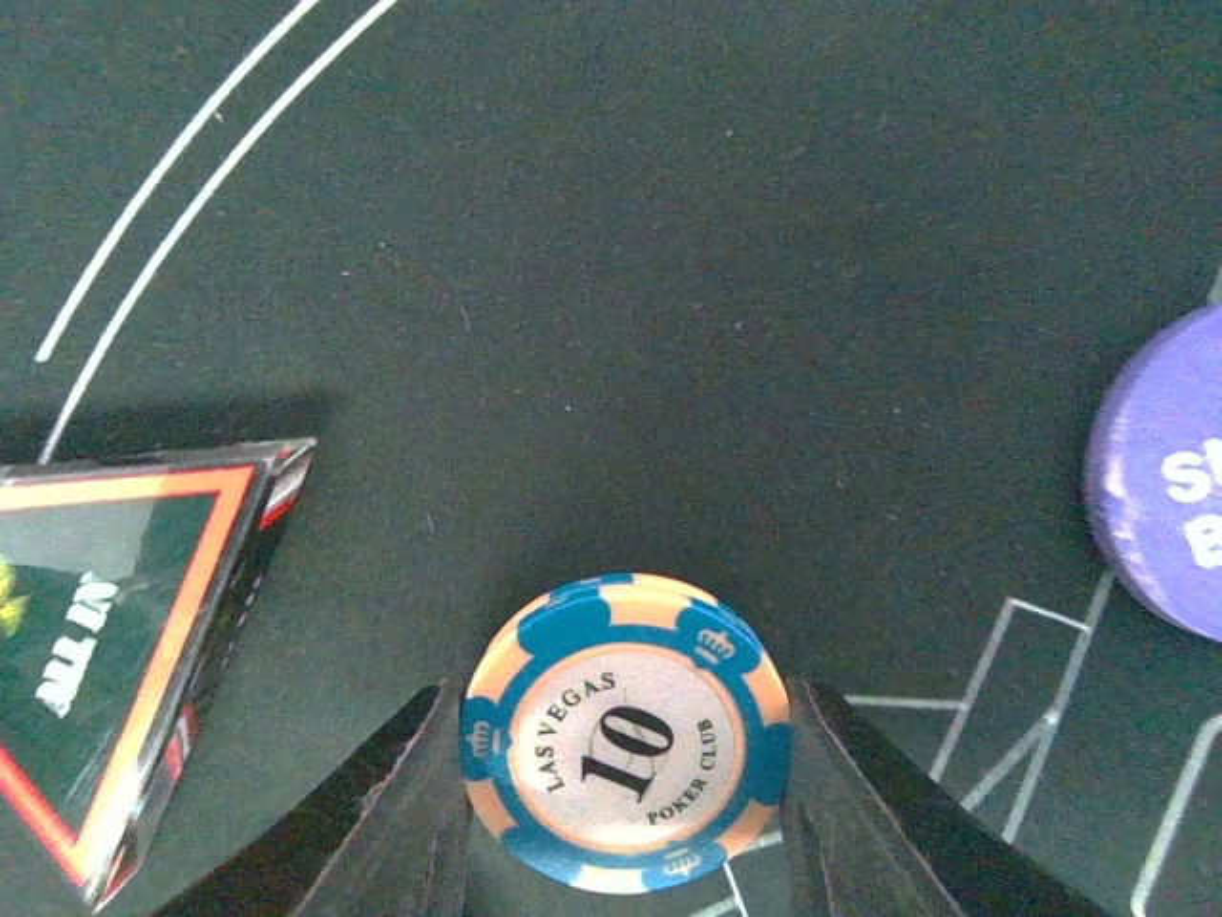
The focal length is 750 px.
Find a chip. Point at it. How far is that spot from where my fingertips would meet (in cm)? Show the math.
Where the fingertips would meet: at (625, 721), depth ~ 9.6 cm
Chip: at (1156, 438), depth ~ 9.4 cm
Forward = object depth - fingertip depth = 9.4 - 9.6 = -0.2 cm
Right of the fingertips ~ 6.7 cm
Down from the fingertips ~ -3.6 cm
Total distance = sqrt(forward**2 + right**2 + down**2) = sqrt((-0.2)**2 + 6.7**2 + (-3.6)**2) = 7.6 cm
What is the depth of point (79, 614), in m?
0.094
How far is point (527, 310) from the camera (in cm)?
9.9
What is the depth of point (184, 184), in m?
0.098
